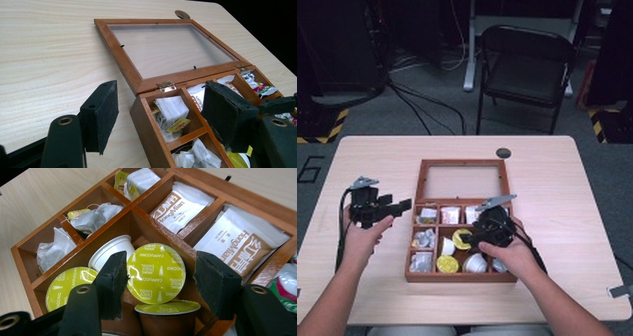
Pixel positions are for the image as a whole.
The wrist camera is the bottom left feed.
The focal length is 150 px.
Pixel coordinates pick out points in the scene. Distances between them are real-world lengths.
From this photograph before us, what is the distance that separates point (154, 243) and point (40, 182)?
319mm

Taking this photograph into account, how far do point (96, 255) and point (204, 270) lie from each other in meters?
0.100

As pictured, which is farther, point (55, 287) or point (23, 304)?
point (23, 304)

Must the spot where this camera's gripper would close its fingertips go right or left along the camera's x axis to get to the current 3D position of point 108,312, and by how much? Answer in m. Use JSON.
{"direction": "left", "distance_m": 0.027}

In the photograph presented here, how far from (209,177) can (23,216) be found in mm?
312

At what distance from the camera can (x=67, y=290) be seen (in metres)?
0.139

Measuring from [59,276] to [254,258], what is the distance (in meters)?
0.171

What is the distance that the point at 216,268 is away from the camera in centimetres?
7.3

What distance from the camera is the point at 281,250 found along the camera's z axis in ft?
0.353

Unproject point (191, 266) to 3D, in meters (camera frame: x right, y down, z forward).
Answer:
(0.036, 0.012, 0.128)

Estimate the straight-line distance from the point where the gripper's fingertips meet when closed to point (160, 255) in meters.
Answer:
0.022

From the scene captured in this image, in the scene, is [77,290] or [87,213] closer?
[77,290]

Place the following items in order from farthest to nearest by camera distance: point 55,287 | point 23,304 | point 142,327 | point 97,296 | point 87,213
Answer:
1. point 23,304
2. point 87,213
3. point 55,287
4. point 142,327
5. point 97,296

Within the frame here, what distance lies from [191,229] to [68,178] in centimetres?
28.6

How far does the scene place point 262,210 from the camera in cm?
12.5

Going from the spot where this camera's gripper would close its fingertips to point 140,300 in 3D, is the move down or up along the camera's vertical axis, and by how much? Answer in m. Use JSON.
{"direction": "down", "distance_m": 0.033}

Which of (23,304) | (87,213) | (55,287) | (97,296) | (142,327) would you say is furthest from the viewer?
(23,304)

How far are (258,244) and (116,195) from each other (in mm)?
145

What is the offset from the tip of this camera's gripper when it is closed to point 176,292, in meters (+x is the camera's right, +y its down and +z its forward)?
(0.014, 0.026, 0.007)

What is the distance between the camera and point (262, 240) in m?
0.124

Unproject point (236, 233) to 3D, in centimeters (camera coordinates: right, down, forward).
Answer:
(7.6, -1.5, 13.0)

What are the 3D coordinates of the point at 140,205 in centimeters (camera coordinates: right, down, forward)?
(-0.8, -4.9, 16.0)

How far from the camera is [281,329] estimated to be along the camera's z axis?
4.5 centimetres

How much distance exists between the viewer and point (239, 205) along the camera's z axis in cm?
12.9

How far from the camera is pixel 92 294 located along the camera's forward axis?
2.43 inches

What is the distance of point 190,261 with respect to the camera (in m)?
0.125

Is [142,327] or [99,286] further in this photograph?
[142,327]
